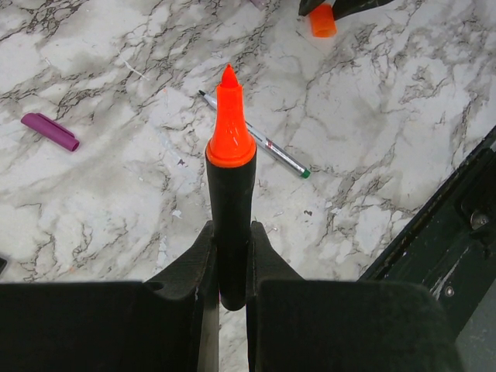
The vertical direction in the picture that takes the orange cap at (322, 22) to the grey pen at (264, 142) is down.
Which way the magenta-purple cap at (36, 122) moves to reach the orange cap at (322, 22), left or right in the image: right.
The vertical direction in the picture that takes the orange marker at (231, 147) to the orange cap at (322, 22) is up.
toward the orange marker at (231, 147), the camera-relative depth direction for the grey pen at (264, 142): closer
